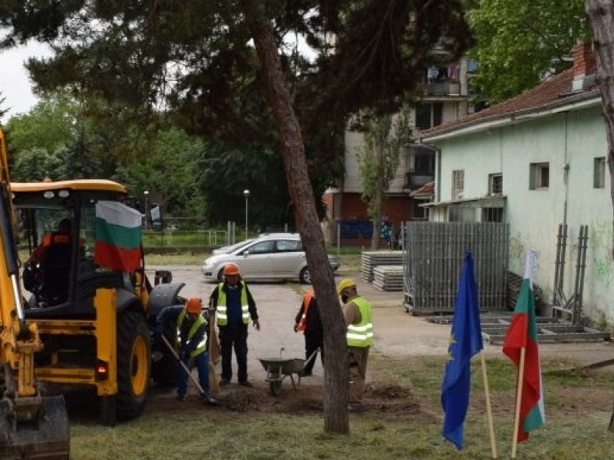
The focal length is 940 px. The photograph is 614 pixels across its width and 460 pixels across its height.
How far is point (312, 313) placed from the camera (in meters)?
13.5

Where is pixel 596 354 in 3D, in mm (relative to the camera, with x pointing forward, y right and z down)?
(16941, 5200, 2240)

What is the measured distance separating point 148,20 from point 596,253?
13600mm

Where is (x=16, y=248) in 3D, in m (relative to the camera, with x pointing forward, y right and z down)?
(8.41, -2.62, 0.17)

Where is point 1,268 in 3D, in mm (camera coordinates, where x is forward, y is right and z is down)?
(8132, -2671, 334)

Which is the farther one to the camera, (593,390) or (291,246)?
(291,246)

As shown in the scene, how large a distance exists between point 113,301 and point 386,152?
40.6 m

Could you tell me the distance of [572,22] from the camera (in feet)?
115

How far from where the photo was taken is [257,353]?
1700cm

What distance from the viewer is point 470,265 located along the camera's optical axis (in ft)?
29.1

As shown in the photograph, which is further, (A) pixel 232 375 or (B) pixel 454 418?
(A) pixel 232 375

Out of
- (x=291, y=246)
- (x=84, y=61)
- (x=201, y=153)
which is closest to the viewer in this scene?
(x=84, y=61)

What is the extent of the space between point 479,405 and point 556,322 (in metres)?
8.69

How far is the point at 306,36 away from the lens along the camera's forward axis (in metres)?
11.7

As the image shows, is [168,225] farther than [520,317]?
Yes

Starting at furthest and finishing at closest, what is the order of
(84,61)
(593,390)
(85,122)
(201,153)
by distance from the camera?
(201,153) → (593,390) → (85,122) → (84,61)

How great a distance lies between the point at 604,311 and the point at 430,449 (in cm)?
1118

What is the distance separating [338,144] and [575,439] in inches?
218

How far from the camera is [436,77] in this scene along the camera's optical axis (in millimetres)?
15111

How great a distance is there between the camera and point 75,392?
12819 mm

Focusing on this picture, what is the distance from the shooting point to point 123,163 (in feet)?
37.0

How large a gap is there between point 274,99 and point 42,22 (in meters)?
2.33

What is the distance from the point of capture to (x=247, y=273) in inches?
1240
